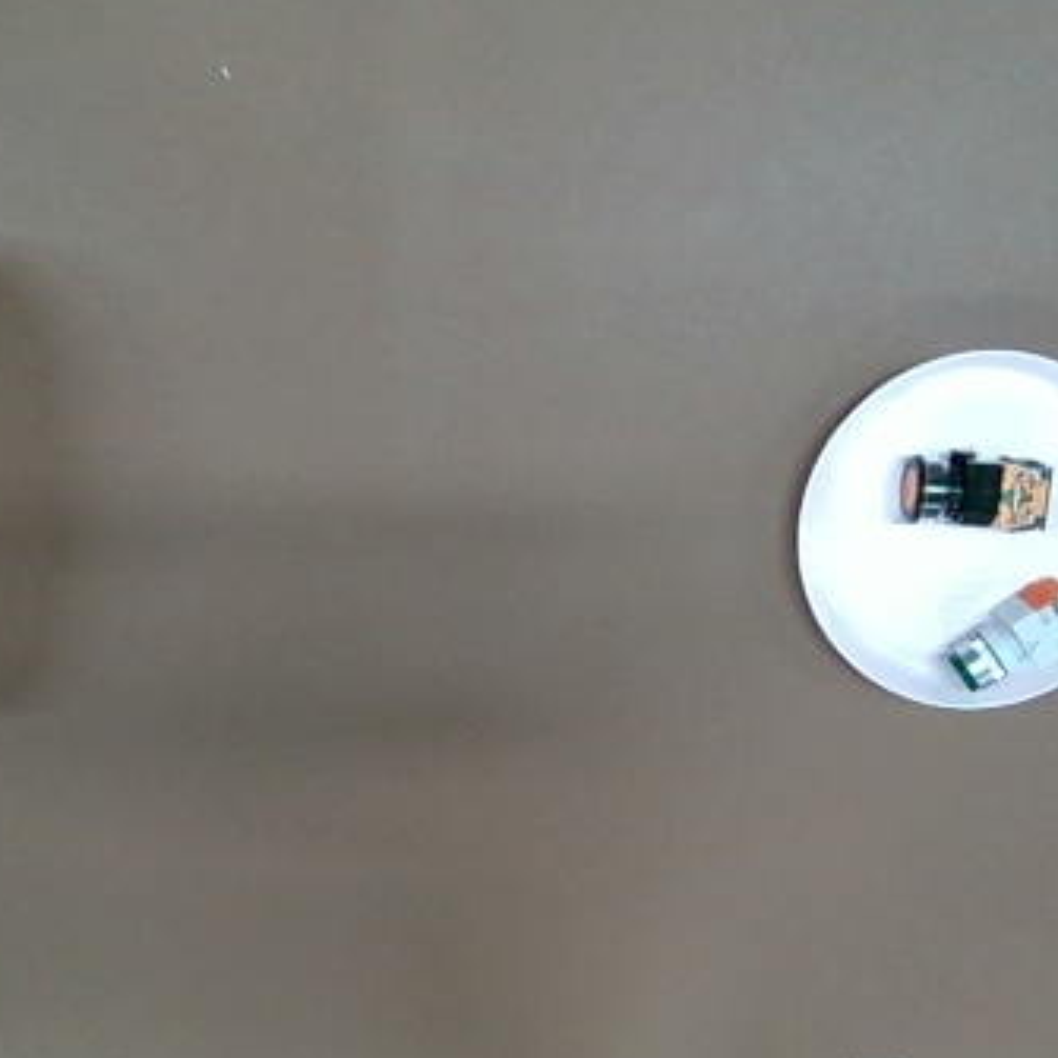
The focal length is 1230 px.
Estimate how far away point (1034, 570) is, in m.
0.636
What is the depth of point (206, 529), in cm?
66.2
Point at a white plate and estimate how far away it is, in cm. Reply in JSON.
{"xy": [892, 592], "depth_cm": 64.3}
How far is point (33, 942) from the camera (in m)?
0.733
